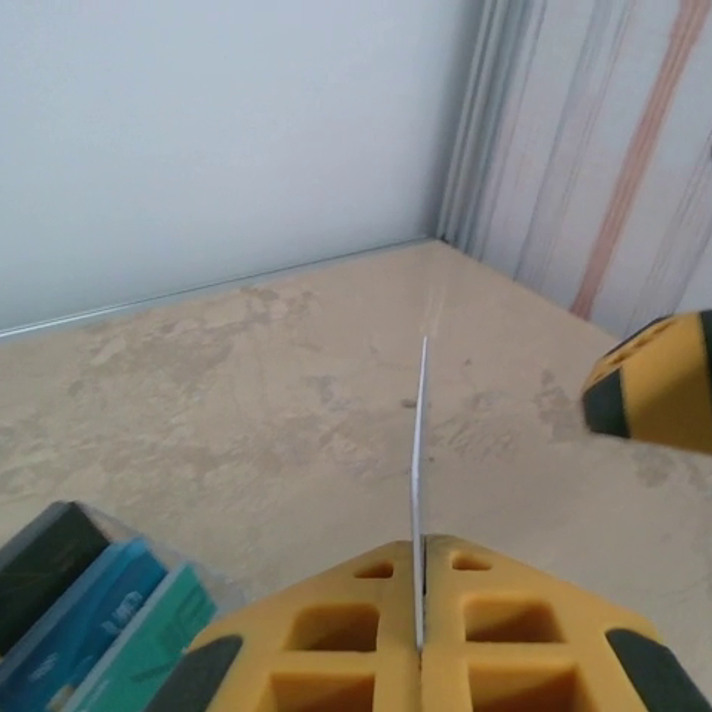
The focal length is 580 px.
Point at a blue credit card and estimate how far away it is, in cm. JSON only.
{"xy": [39, 674], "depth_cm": 25.3}
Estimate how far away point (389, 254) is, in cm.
82.9
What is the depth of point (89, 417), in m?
0.463
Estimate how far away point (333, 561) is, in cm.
39.2
